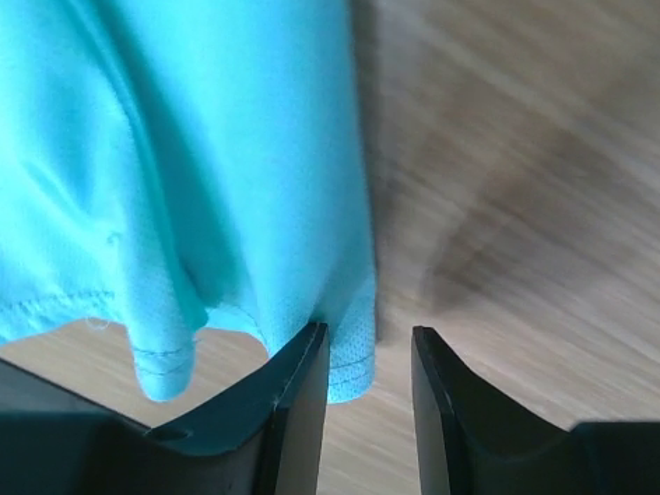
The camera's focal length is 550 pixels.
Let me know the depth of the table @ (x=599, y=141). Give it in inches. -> around 4.0 in
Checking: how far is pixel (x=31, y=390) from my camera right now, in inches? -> around 13.1 in
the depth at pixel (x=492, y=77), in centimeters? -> around 9.9 cm
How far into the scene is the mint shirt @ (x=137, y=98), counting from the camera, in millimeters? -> around 129 mm
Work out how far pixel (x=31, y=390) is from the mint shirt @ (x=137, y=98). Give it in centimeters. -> around 27.1 cm
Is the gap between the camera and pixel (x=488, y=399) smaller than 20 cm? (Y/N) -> Y
